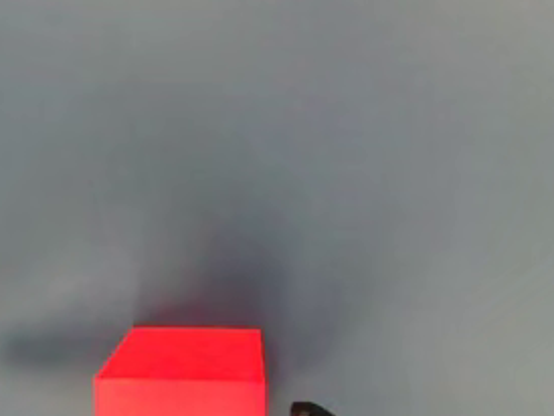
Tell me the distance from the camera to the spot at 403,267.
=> Roughly 6.1 inches
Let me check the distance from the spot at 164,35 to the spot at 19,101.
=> Roughly 1.8 inches
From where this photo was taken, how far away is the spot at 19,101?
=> Roughly 5.4 inches
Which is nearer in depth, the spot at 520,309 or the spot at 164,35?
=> The spot at 164,35
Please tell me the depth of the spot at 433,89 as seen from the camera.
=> Roughly 5.8 inches
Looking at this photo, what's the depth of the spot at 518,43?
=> Roughly 5.8 inches
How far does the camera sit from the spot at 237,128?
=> Roughly 5.6 inches
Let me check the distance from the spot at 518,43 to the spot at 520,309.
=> Roughly 3.0 inches
